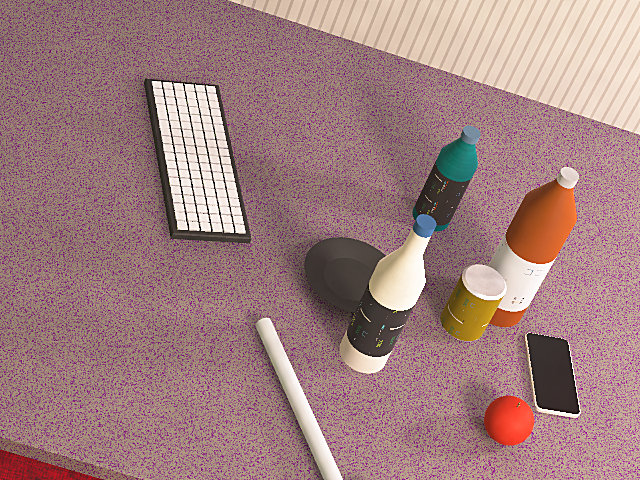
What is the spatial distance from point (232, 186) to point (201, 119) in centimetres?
15.9

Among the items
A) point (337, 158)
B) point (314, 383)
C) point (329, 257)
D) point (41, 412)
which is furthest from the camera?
point (337, 158)

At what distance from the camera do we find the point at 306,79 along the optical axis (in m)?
3.06

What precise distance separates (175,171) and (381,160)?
0.39m

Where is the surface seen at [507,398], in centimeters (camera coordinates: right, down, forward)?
(28.2, 23.8, 258.1)

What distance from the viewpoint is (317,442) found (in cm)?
247.1

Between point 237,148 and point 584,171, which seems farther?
point 584,171

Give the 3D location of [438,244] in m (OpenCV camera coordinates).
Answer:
(0.198, 0.008, 2.865)

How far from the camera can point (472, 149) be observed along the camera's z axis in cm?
277.8

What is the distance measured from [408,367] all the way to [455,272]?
24.2 cm

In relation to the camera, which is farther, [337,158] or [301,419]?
[337,158]

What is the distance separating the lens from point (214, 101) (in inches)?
115.01

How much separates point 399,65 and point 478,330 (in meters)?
0.66

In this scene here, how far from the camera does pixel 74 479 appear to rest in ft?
10.35

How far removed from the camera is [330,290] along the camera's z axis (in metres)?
2.71

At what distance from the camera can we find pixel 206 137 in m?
2.85

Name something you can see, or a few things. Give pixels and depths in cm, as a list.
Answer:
- keyboard [196,162]: 280.9 cm
- phone [551,375]: 272.2 cm

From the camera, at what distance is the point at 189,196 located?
2748 mm
